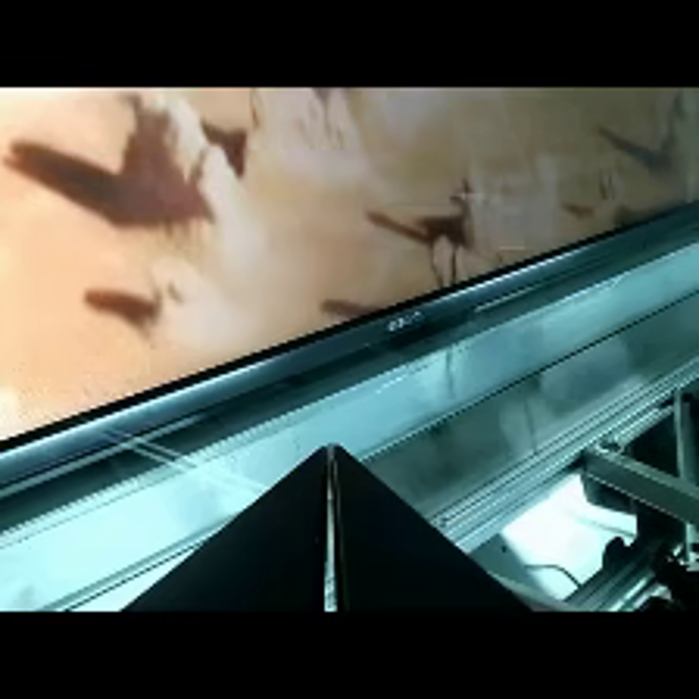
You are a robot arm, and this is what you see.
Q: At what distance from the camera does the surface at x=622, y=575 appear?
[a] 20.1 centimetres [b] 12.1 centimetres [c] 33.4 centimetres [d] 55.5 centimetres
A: d
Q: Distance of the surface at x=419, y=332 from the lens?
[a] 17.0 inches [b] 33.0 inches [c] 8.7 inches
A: a
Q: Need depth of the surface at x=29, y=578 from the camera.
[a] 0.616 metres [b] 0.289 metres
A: b
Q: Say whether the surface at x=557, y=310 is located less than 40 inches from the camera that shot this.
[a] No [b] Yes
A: b
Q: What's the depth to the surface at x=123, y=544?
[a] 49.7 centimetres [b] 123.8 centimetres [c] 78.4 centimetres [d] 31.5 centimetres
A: d
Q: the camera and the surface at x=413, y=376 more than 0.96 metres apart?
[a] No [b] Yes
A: a
